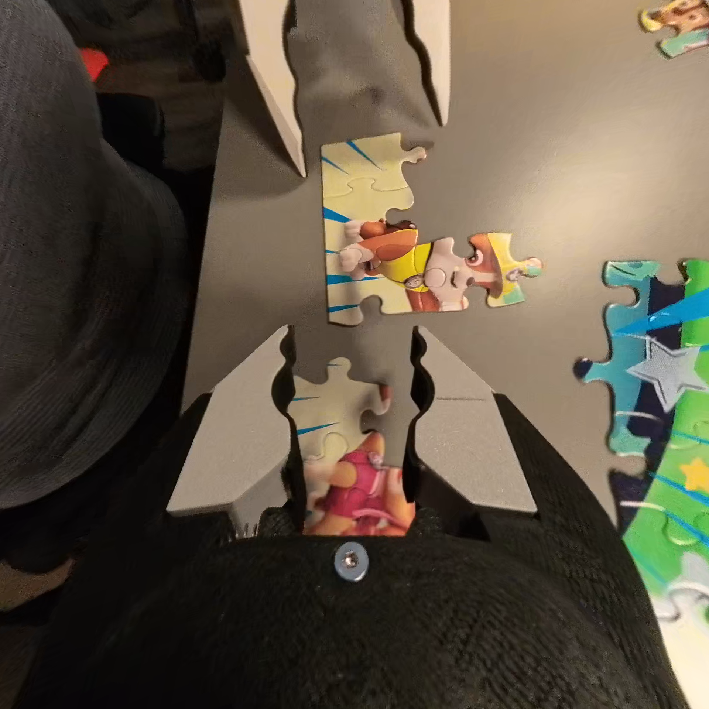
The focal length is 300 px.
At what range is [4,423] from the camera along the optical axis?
18.8 cm

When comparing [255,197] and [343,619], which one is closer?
[343,619]

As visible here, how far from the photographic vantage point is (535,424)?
0.522 feet

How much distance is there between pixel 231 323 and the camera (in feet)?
0.639

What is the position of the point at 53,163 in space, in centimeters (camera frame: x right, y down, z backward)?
(-17.2, -10.9, -17.0)

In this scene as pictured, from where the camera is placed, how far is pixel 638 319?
0.536ft

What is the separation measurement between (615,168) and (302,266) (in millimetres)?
203

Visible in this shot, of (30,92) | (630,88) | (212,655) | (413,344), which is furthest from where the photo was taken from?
(630,88)

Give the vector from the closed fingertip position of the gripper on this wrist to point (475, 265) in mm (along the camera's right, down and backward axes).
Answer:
(74, -41, -29)

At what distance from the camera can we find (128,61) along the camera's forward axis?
1265 mm

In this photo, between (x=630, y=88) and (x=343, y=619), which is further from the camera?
(x=630, y=88)

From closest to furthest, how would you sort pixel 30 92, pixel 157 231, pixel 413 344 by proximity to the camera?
pixel 413 344, pixel 30 92, pixel 157 231

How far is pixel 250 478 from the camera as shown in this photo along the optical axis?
0.222 ft

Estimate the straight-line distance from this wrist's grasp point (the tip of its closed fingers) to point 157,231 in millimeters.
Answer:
232

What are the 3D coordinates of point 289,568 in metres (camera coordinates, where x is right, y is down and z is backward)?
(-0.011, 0.035, -0.049)

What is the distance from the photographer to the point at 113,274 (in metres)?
0.222

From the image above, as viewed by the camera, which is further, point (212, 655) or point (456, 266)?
point (456, 266)

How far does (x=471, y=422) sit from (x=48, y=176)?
0.830 feet

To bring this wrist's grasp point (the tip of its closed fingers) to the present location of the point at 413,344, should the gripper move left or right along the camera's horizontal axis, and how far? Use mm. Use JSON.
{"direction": "right", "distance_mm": 26}

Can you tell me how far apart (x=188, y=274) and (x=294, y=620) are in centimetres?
30.6

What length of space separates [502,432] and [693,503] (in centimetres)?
14.8

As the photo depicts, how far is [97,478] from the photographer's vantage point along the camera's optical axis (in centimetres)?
25.2

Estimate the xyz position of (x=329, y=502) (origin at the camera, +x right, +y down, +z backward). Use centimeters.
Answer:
(-1.4, 8.1, -16.4)

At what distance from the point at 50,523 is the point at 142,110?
0.448 m

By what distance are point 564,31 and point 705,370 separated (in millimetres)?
243

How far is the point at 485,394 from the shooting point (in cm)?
9.2

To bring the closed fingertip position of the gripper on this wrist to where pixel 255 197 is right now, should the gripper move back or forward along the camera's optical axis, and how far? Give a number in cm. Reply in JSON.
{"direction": "forward", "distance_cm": 6.0}
